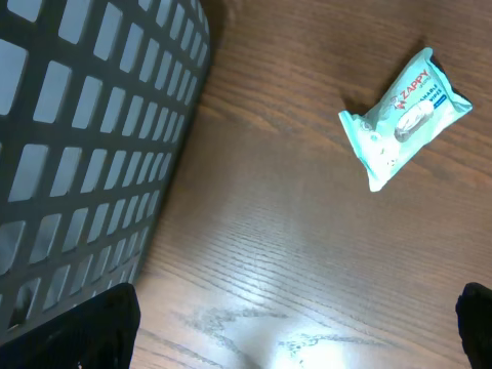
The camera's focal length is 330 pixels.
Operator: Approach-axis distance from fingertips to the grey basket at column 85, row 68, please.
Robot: 9.5 centimeters.
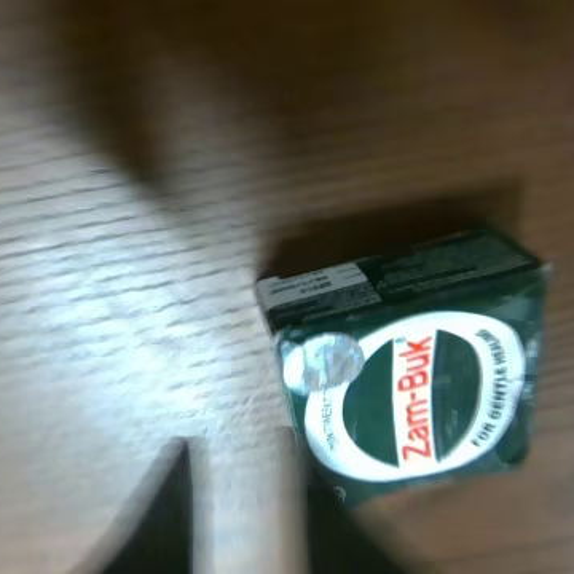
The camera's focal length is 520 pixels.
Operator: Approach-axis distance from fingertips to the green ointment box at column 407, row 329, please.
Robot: 2.5 centimeters.
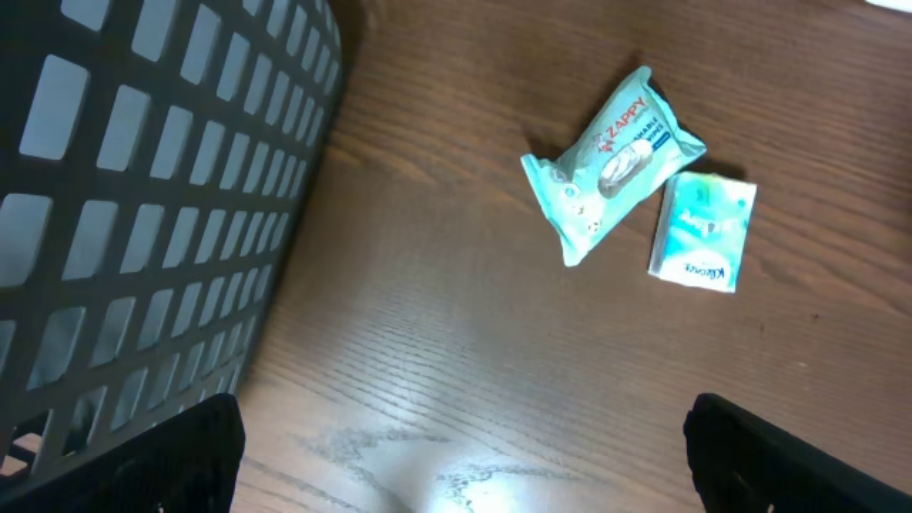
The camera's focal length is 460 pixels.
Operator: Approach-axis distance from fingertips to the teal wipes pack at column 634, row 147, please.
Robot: 22.7 centimeters.
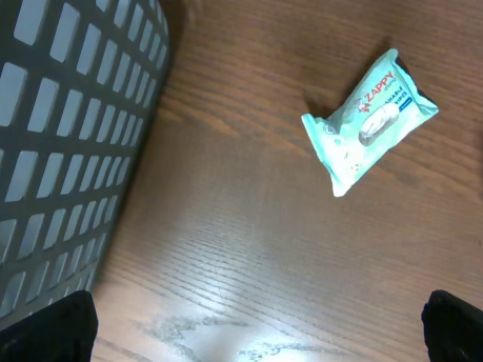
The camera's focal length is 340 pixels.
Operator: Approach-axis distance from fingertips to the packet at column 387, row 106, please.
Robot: 22.8 centimeters.
